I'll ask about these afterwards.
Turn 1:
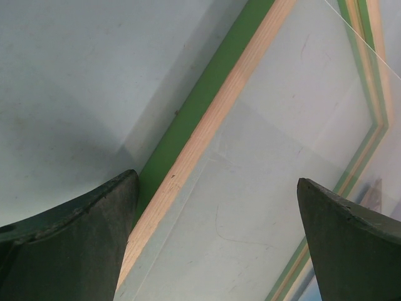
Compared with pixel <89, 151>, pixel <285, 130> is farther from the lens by 10.2 cm.
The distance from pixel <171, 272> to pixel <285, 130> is 15.2 cm.
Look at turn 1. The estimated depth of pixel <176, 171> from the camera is 14.3 cm.
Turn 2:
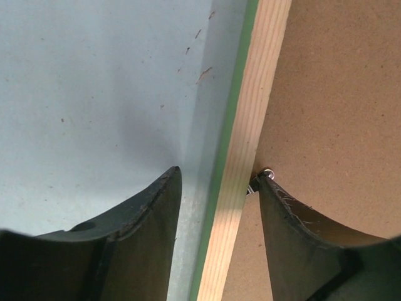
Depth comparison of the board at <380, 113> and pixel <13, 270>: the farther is the board at <380, 113>.
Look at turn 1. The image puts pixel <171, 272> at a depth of 21.6 cm.
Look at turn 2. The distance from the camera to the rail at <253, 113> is 13.6 cm.
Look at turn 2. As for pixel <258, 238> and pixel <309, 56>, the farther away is pixel <258, 238>.
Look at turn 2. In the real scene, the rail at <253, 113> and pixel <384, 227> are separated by 13.5 cm, point to point.
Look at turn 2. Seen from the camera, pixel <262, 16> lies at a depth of 12.5 cm.
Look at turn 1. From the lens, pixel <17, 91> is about 10.7 cm away.
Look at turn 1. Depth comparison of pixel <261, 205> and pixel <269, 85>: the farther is pixel <261, 205>.
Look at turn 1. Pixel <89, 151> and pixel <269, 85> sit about 13.1 cm from each other.
